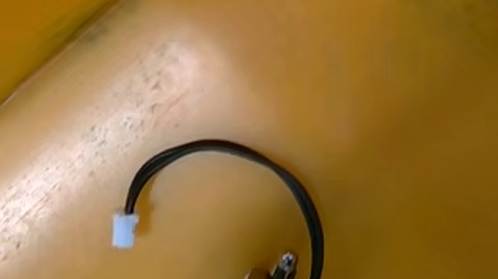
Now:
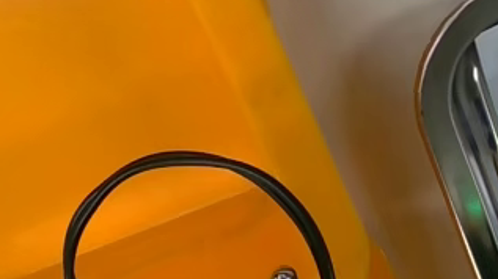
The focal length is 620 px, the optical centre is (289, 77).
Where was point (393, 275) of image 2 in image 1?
out of view
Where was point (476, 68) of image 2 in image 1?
out of view
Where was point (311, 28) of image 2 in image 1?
out of view
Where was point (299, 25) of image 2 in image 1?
out of view
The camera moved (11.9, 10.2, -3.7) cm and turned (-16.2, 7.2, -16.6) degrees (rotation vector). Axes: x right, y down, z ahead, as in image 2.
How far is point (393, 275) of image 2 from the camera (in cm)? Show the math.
In image 1: out of view, so can't triangulate
Depth ≈ 25.2 cm
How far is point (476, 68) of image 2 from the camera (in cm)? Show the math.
In image 1: out of view, so can't triangulate
Depth ≈ 22.6 cm
